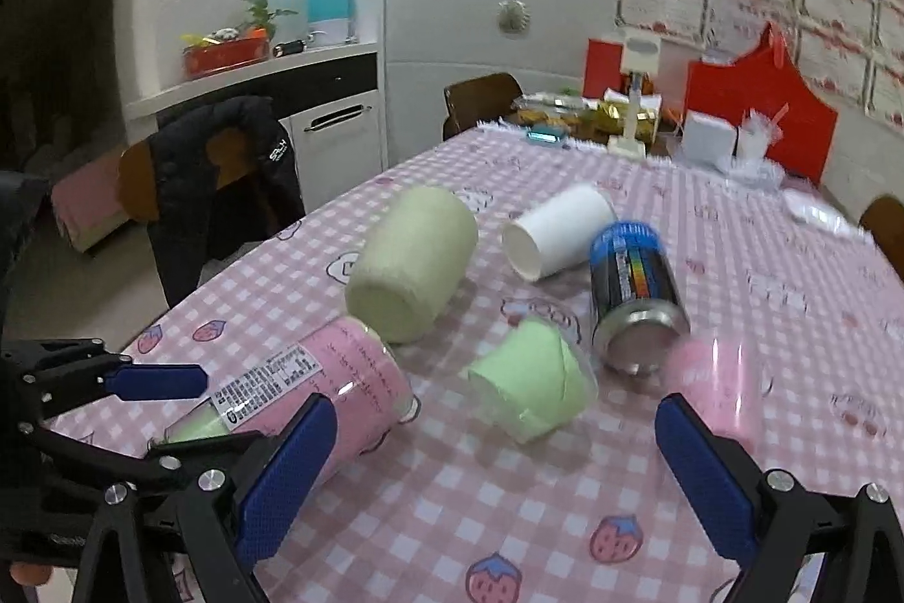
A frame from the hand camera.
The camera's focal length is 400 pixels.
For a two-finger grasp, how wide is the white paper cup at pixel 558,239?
6.0 cm.
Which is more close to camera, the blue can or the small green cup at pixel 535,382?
The small green cup.
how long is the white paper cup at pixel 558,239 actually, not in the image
10.4 cm.
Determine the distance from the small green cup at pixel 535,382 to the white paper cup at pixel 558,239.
15.6 cm.
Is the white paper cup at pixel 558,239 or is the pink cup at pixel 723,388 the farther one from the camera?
The white paper cup.
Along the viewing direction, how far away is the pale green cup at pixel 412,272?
24.6 cm.
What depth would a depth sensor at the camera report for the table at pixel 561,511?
18.5 cm.
